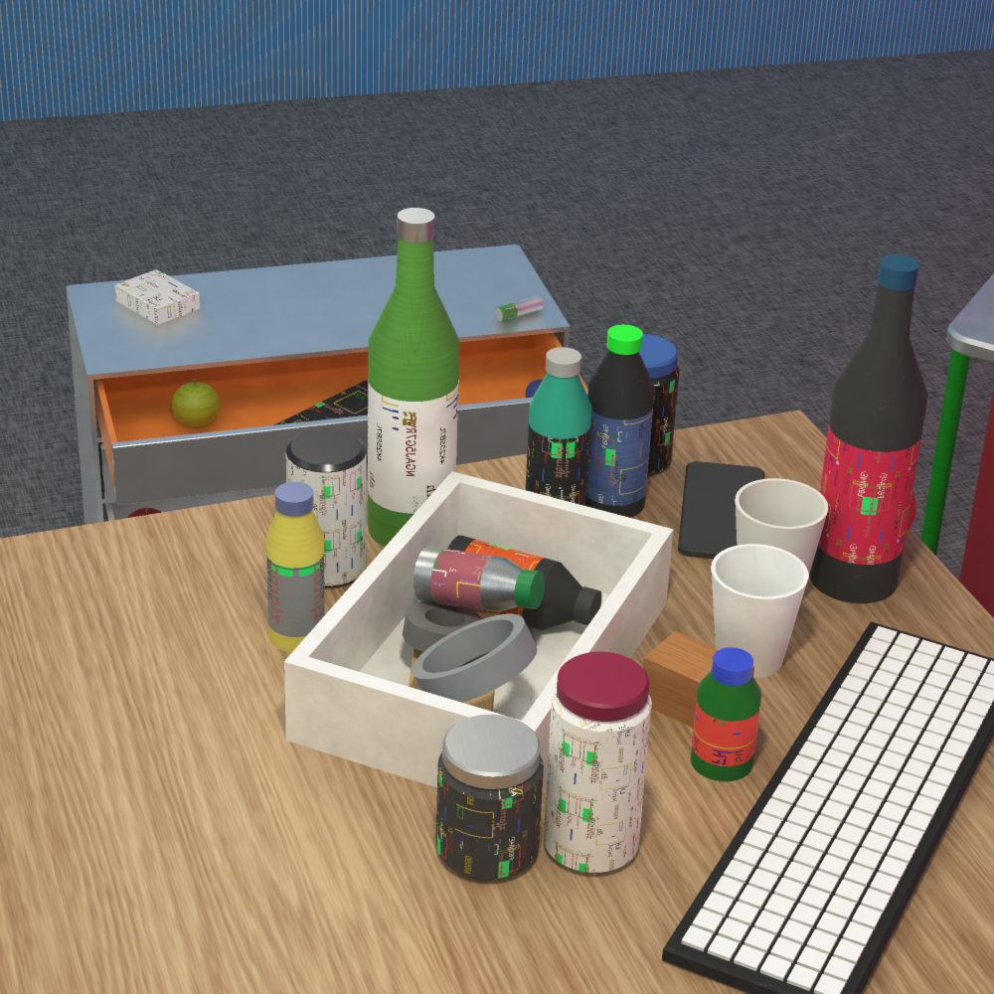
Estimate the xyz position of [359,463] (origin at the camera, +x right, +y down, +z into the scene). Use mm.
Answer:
(-112, -27, 1802)

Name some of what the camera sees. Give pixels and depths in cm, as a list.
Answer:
- bottle (475,580): 171.8 cm

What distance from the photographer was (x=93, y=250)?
4385mm

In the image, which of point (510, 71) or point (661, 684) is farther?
point (510, 71)

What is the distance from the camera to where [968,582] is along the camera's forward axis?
3.310m

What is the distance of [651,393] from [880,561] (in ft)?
0.802

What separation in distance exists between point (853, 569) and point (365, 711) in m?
0.459

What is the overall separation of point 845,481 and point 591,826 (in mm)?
423

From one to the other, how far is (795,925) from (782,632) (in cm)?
30.3

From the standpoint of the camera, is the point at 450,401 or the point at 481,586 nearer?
the point at 481,586

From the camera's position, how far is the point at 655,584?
1.803 meters

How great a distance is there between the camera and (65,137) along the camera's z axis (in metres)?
4.846

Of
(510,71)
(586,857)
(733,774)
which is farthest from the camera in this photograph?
(510,71)

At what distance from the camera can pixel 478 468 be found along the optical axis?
6.638 ft

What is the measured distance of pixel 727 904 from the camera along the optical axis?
1.522m

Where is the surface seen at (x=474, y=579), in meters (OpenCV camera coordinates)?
(-0.017, 0.064, 1.719)

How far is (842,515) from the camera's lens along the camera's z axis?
71.79 inches

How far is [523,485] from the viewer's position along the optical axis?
2002 millimetres
